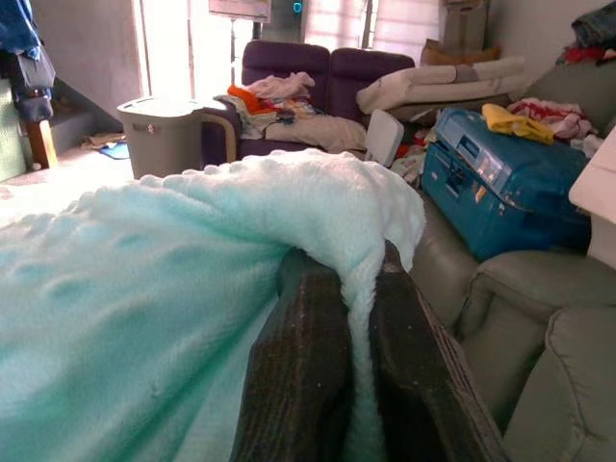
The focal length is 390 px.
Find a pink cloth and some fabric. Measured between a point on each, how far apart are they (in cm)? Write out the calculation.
Pink cloth: pixel (568, 120), depth ≈ 131.4 cm
Fabric: pixel (501, 120), depth ≈ 111.2 cm
Offset across the image ≈ 32.9 cm
Depth offset = 131.4 − 111.2 = 20.2 cm
Total distance = √(offset across the image² + depth offset²) = √(32.9² + 20.2²) = 38.6 cm
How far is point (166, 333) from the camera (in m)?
0.09
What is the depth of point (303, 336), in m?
0.06
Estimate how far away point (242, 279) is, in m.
0.10
